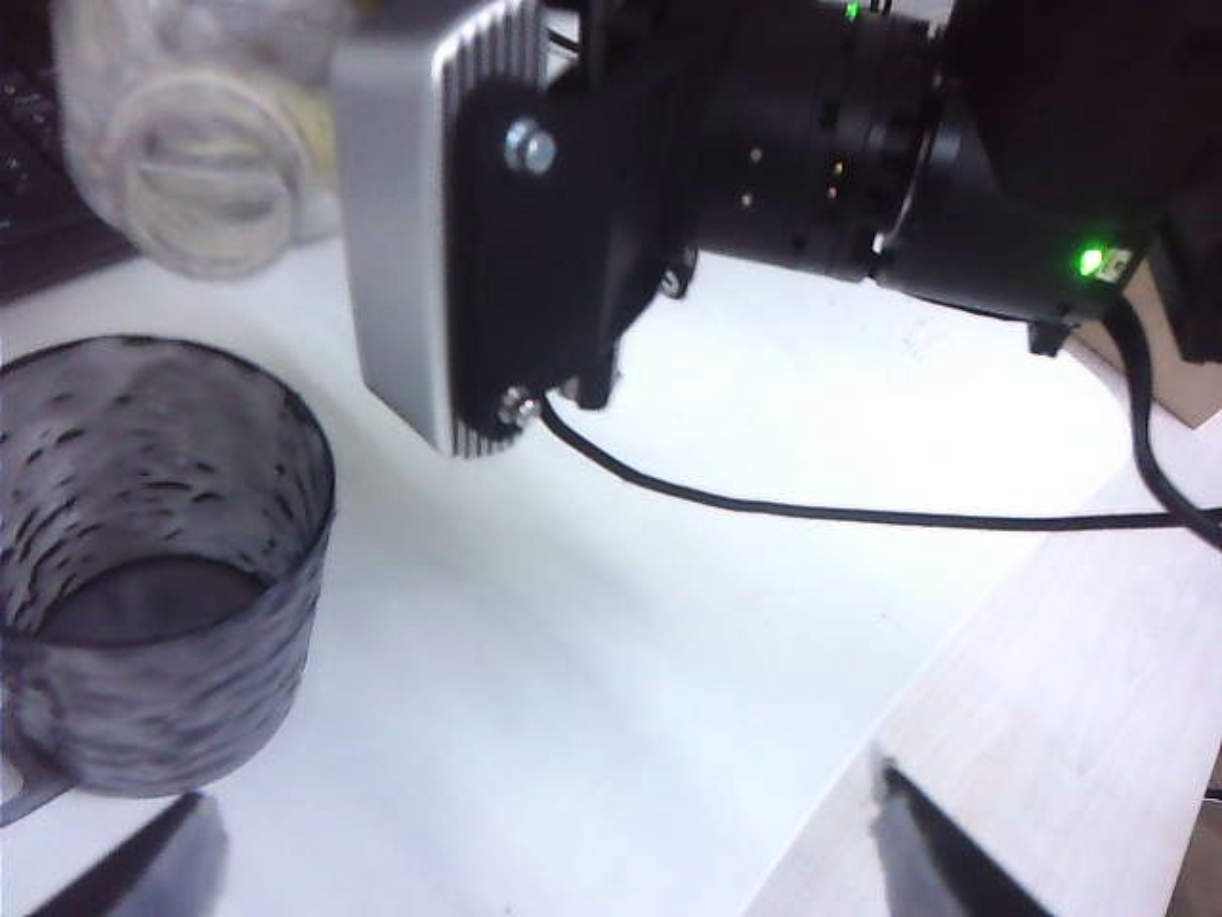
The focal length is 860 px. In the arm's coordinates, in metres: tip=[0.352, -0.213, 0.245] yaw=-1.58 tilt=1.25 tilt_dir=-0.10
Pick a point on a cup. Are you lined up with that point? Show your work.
Cup: pixel (153, 574)
Spot straight below the gripper: below the image
Error right in the image ≈ -0.095 m
Error up in the image ≈ 0.113 m
Image right, in the arm's axes = (cos(yaw), sin(yaw)) = (cos(-1.58), sin(-1.58)) = (-0.009, -1.000)
Image up, in the arm's axes = (-sin(yaw), cos(yaw)) = (1.000, -0.009)
Move = error right * image right + error up * image up = -0.095 * (-0.009, -1.000) + 0.113 * (1.000, -0.009) = (0.114, 0.094) m
Goal = tip + move = (0.352, -0.213) + (0.114, 0.094) = (0.466, -0.119) m
Distance to move = sqrt(0.114^2 + 0.094^2) = 0.148 m
Lined up (within 0.02 m)? 0.148 >= 0.02, so no
